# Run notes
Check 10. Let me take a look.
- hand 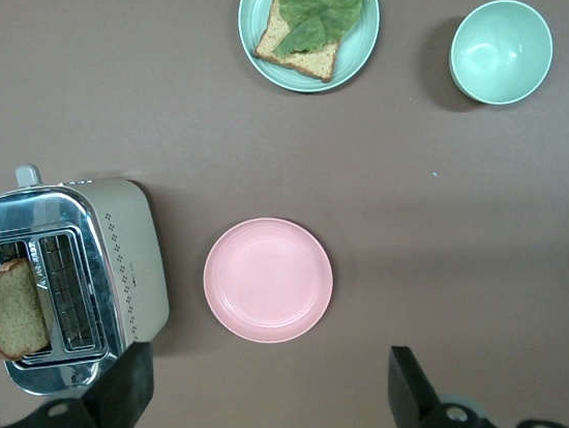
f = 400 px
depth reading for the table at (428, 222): 615 millimeters.
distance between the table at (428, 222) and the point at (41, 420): 588 millimeters.
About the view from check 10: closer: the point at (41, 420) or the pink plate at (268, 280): The point at (41, 420).
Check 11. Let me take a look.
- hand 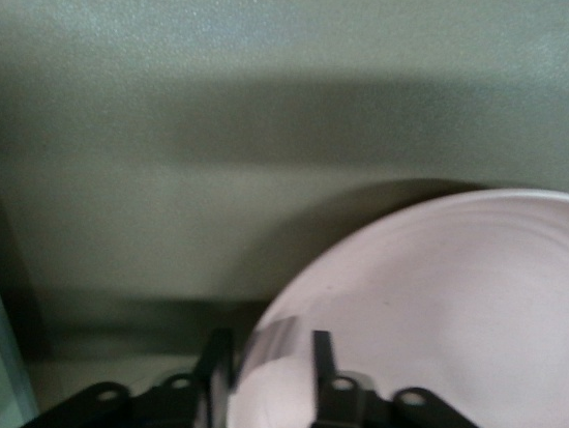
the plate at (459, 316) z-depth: 161 millimeters.
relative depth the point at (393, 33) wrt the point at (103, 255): -24 millimeters.
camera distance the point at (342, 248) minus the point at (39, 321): -22 millimeters.
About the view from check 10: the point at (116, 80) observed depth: 615 millimeters.
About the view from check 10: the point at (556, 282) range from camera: 614 millimeters.
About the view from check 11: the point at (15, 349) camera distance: 157 millimeters.
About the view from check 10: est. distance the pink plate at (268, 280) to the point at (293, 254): 58 millimeters.
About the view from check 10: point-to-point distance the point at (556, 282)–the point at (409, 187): 280 millimeters.
